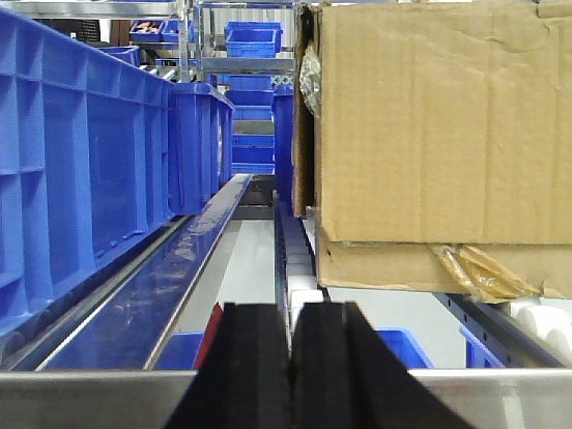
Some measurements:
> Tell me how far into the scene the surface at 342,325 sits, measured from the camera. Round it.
About 0.10 metres
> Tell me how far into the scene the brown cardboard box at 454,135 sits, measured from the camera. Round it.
About 0.33 metres
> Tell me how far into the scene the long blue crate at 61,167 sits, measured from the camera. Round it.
About 0.33 metres
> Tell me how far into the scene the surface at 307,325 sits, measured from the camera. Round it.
About 0.10 metres
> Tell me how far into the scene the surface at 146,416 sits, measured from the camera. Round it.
About 0.21 metres
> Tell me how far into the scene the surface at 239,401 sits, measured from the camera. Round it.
About 0.08 metres
